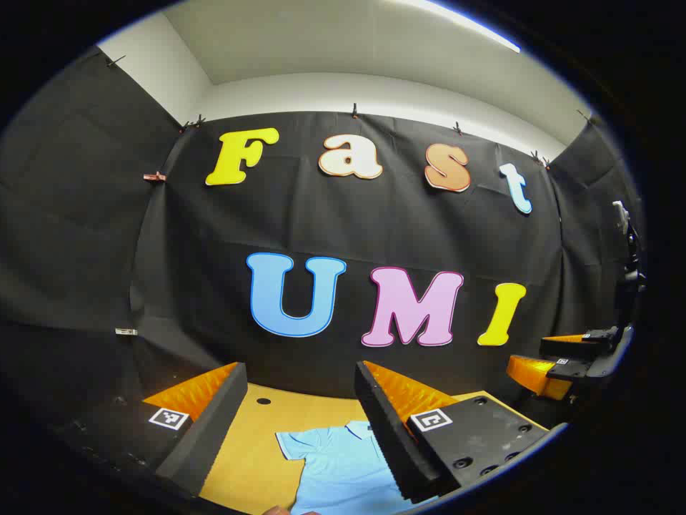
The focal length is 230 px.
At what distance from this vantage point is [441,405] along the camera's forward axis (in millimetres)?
80

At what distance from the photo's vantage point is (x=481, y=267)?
2.562 ft

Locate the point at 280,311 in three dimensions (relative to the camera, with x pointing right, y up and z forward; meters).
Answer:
(-0.204, -0.204, 0.717)

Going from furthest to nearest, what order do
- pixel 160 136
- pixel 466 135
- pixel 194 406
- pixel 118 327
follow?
pixel 466 135 > pixel 160 136 > pixel 118 327 > pixel 194 406

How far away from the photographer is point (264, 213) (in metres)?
0.759

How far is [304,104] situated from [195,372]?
4.966ft

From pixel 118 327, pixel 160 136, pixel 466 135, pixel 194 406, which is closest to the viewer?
pixel 194 406

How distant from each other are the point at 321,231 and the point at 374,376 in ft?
2.195

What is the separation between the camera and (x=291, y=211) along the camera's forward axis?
2.508ft

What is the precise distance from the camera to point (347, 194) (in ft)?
2.581

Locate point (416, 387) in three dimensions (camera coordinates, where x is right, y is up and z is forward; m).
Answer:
(0.044, -0.080, 0.103)

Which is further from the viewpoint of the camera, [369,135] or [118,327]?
[369,135]

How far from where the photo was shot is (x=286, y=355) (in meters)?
0.730

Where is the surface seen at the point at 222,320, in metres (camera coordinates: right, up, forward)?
(-0.427, -0.259, 0.712)

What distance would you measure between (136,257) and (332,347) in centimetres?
80.4

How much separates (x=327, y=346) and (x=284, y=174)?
72.5 centimetres

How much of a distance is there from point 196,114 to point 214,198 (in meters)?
0.791

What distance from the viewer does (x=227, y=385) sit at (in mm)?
99

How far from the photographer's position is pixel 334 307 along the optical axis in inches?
28.70

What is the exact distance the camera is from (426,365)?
74.9 centimetres

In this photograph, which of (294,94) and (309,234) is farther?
(294,94)

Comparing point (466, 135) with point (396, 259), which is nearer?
point (396, 259)

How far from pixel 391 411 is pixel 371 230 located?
2.355ft
